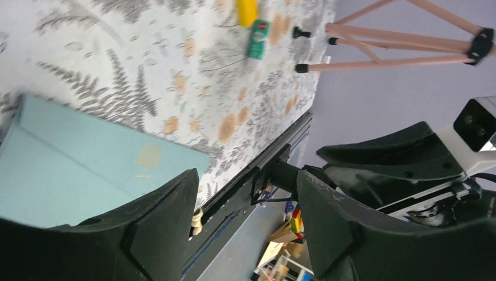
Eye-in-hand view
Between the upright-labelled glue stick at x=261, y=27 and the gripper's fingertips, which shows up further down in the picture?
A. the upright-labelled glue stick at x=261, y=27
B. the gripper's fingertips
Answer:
B
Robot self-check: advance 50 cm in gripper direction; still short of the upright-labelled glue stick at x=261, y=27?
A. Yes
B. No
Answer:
B
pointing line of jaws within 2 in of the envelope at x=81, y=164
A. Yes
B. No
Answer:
B
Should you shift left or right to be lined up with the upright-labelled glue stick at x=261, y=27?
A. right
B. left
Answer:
A
